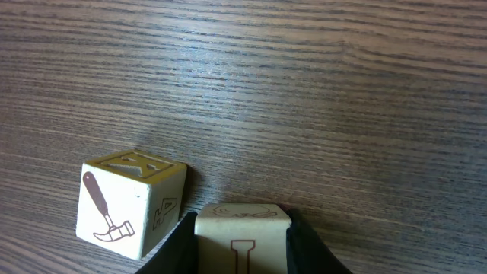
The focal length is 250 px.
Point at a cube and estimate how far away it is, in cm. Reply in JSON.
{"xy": [132, 180], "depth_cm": 8.5}
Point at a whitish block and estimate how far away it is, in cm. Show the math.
Pixel: (239, 228)
Edge pixels: (198, 238), (285, 238)
Size in the image = 285 - 198 = 87 px
True size: about 2.7 cm
Depth = focal length * true size / size in the image = 250 * 2.7 / 87 = 7.8 cm
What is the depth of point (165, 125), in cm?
11.3
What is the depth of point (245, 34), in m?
0.100
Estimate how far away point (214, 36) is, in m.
0.103
